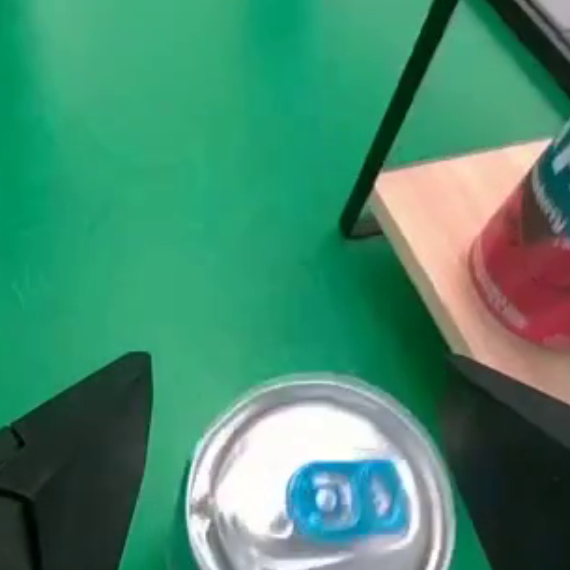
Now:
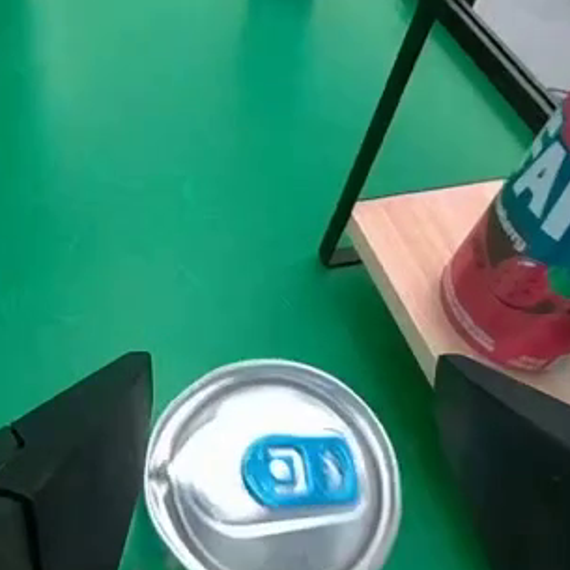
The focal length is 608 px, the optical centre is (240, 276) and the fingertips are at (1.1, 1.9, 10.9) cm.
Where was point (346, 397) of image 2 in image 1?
[393, 418]
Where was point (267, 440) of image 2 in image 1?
[312, 467]
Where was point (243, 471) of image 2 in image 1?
[288, 502]
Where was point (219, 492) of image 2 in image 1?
[263, 524]
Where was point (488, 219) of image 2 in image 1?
[523, 194]
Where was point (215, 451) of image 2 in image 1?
[258, 481]
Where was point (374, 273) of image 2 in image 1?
[399, 249]
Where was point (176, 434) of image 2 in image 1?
[216, 463]
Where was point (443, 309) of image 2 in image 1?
[473, 285]
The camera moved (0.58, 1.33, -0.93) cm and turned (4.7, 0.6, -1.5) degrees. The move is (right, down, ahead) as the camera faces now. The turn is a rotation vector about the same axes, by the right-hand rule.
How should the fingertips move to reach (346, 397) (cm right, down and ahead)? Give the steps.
Same point in image 1: (393, 418)
Lens distortion: small
Without the rotation = (393, 418) rotated by (-4.7, -0.6, 1.5) degrees = (385, 475)
Parallax in y = 475 − 397 = 78 px
Pixels from centre = 475 − 276 = 199 px
Depth = (focal length × move down − pixels from centre × move ahead) / parallax = (608 × 1.33 − 199 × (-0.93)) / 78 = (808.64 − (-185.07)) / 78 = 993.71 / 78 = 12.7 cm
Right of the camera = (x − centre x) × depth / focal length = (346 − 240) × 12.7 / 608 = 2.2 cm
Down from the camera = (y − centre y) × depth / focal length = (397 − 276) × 12.7 / 608 = 2.5 cm
Offset = (right, down, depth) − fingertips = (2.2, 2.5, 12.7) − (1.1, 1.9, 10.9) = (1.1, 0.6, 1.8) cm
Between the fingers? maybe
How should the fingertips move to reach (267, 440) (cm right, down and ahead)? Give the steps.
Same point in image 1: (312, 467)
Lens distortion: small
Without the rotation = (312, 467) rotated by (-4.7, -0.6, 1.5) degrees = (302, 525)
Parallax in y = 525 − 440 = 85 px
Pixels from centre = 525 − 276 = 249 px
Depth = (focal length × move down − pixels from centre × move ahead) / parallax = (608 × 1.33 − 249 × (-0.93)) / 85 = (808.64 − (-231.57)) / 85 = 1040.21 / 85 = 12.2 cm
Right of the camera = (x − centre x) × depth / focal length = (267 − 240) × 12.2 / 608 = 0.5 cm
Down from the camera = (y − centre y) × depth / focal length = (440 − 276) × 12.2 / 608 = 3.3 cm
Offset = (right, down, depth) − fingertips = (0.5, 3.3, 12.2) − (1.1, 1.9, 10.9) = (-0.6, 1.4, 1.3) cm
Between the fingers? maybe
